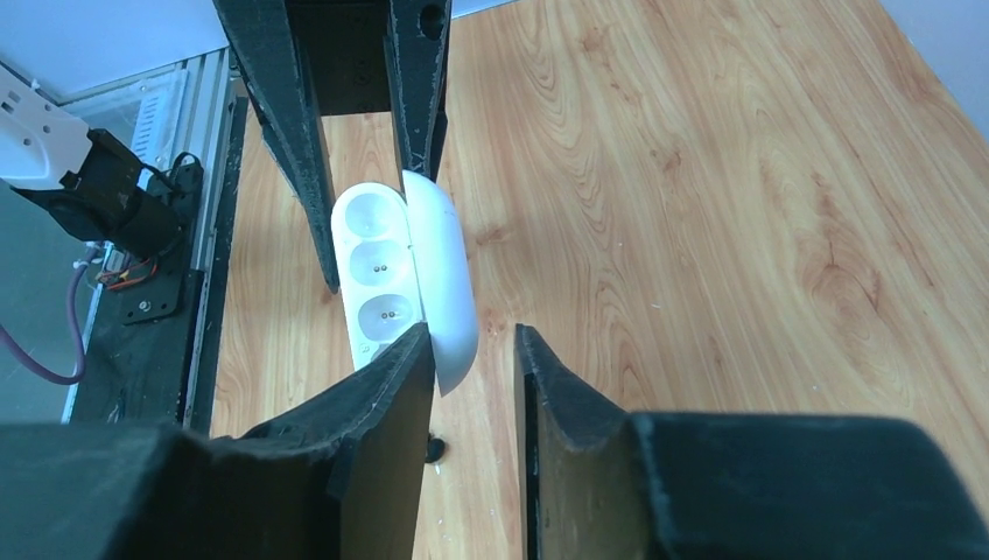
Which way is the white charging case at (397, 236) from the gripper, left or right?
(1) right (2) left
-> 2
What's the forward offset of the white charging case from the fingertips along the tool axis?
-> 1.8 cm
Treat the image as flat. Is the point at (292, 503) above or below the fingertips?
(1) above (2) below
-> 2
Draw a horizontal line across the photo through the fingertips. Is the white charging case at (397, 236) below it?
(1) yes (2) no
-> 2
